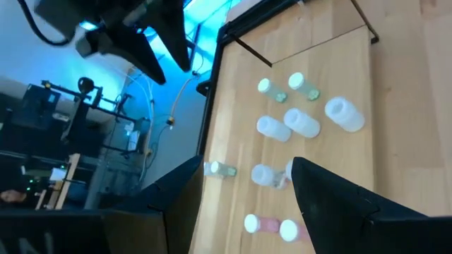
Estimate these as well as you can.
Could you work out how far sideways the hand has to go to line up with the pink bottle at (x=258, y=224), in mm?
34 mm right
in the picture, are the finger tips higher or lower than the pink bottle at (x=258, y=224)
higher
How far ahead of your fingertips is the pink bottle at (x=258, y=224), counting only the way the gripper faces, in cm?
17.3 cm
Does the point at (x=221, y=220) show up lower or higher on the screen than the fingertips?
lower
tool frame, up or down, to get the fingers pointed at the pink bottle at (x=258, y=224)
down
